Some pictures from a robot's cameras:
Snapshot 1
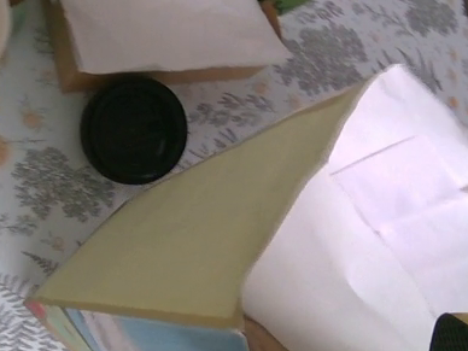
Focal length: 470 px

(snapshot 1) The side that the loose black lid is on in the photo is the left.
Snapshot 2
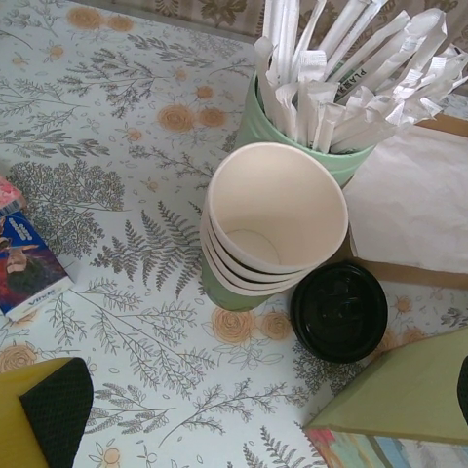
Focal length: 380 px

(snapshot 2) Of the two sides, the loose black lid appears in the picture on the right.
